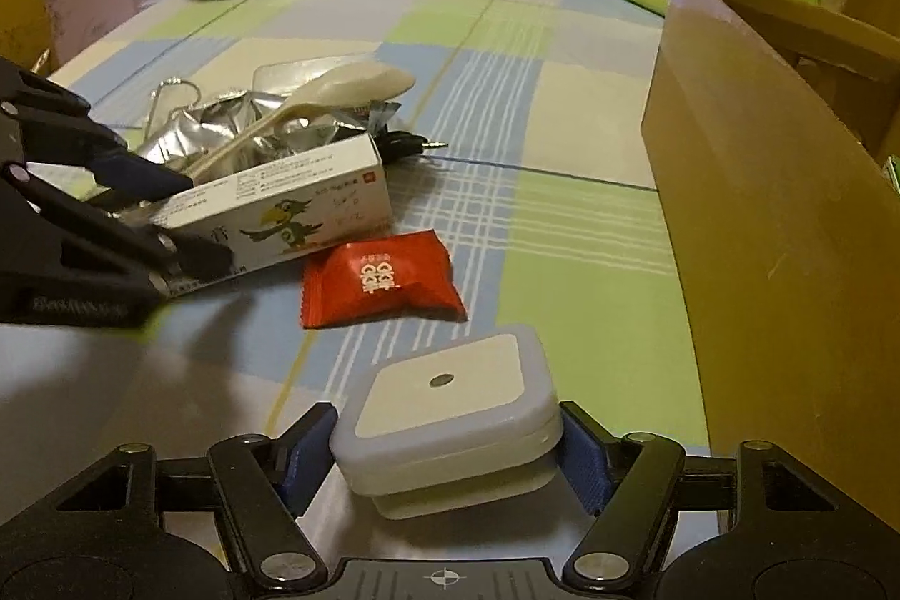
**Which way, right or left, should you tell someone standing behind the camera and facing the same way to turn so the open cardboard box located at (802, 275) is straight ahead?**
right

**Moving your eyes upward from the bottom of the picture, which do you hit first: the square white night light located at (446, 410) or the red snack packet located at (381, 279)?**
the square white night light

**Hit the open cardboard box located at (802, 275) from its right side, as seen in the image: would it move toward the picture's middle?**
yes

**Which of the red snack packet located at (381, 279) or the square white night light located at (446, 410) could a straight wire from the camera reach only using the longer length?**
the red snack packet

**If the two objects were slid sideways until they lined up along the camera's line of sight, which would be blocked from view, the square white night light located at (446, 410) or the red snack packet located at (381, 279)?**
the red snack packet

